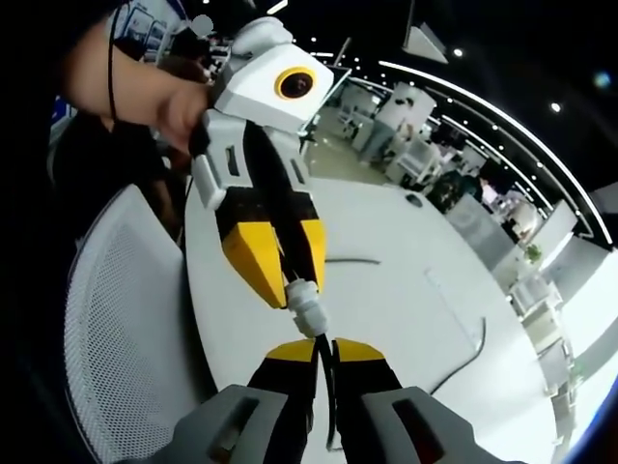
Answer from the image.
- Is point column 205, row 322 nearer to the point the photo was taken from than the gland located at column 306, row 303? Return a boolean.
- False
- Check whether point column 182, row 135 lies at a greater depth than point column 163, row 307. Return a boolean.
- False
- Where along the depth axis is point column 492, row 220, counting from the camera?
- Roughly 0.828 m.
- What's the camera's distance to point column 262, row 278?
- Roughly 0.101 m.
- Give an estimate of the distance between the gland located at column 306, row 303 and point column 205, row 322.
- Roughly 0.231 m.
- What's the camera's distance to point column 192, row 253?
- Roughly 0.317 m.
